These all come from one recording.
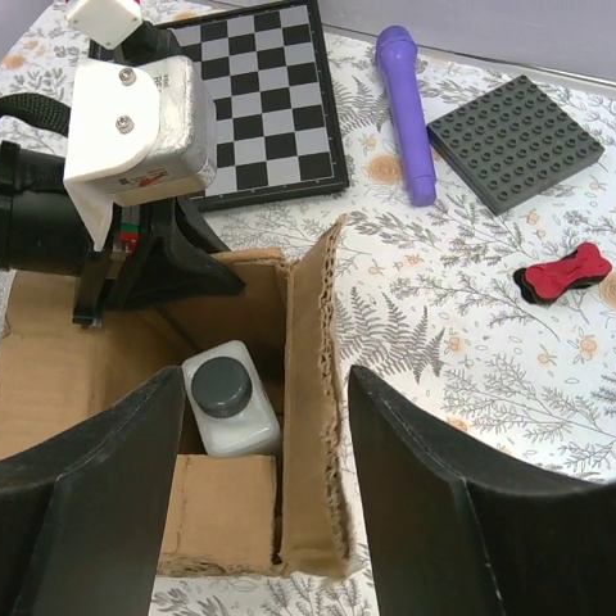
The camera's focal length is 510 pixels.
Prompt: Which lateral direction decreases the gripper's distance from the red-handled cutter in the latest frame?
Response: Right

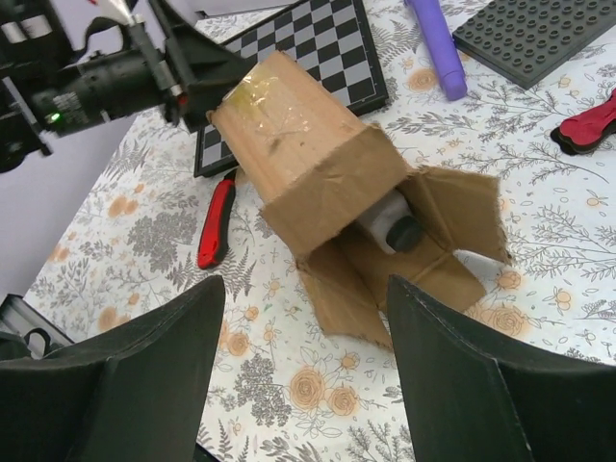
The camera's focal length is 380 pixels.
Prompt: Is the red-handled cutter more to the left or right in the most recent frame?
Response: Left

